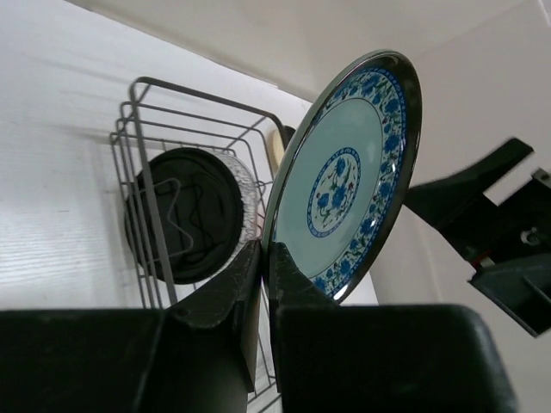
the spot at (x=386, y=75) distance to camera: 0.172 metres
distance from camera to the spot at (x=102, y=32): 0.447 metres
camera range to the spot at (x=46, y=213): 0.335 metres
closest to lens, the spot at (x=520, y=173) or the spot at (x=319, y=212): the spot at (x=319, y=212)
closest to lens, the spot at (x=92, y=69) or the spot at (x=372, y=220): the spot at (x=372, y=220)
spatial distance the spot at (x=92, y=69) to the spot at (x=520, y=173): 0.820 metres
